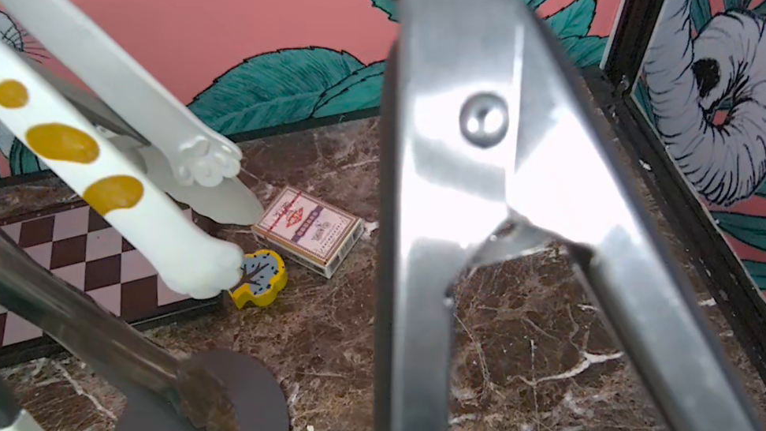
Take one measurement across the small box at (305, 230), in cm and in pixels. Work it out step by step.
True size ≈ 6.2 cm
Edges: (291, 258), (322, 201)
Size in pixels = sqrt((322 - 291)^2 + (258 - 201)^2) = 65 px
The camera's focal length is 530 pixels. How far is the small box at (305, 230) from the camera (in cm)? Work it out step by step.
Distance from the camera = focal length * true size / size in pixels = 530 * 6.2 / 65 = 50.6 cm
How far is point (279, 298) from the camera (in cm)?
48.6
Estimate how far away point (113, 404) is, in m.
0.44
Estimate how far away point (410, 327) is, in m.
0.06
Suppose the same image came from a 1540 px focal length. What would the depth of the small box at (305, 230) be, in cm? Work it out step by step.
Distance from the camera = focal length * true size / size in pixels = 1540 * 6.2 / 65 = 146.9 cm
